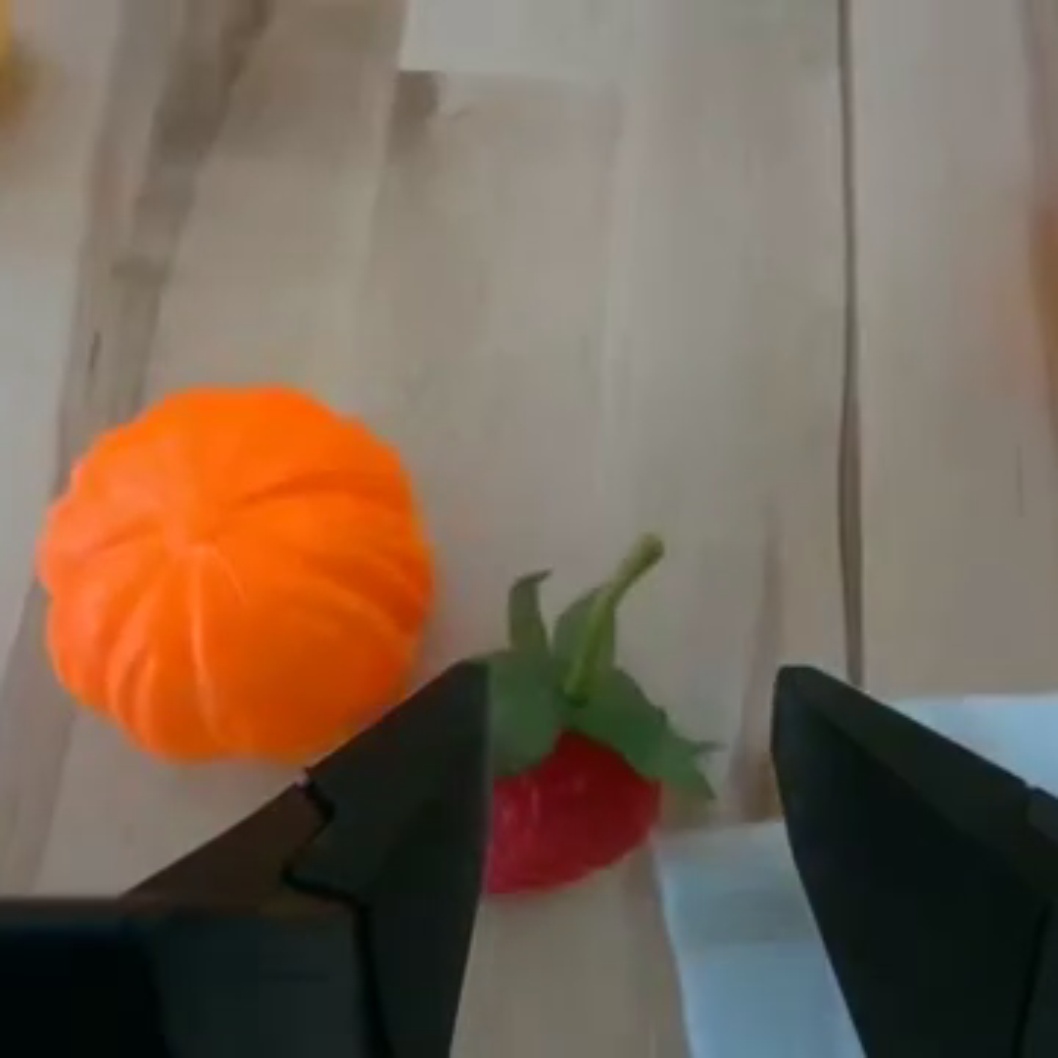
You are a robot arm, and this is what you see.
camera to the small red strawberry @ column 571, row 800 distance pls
13 centimetres.
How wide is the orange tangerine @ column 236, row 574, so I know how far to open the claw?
5 centimetres.
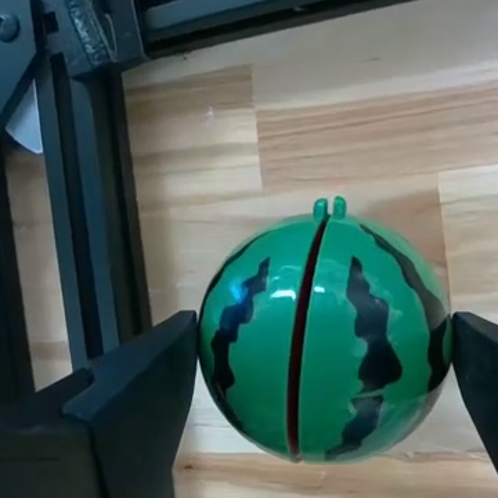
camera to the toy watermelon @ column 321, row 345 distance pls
9 centimetres.
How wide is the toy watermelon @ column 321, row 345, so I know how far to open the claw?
6 centimetres.
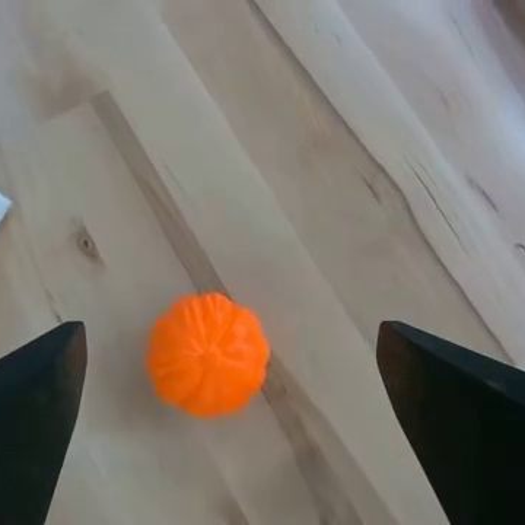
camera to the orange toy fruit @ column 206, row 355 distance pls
19 centimetres.
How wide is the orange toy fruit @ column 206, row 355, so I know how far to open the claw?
5 centimetres.
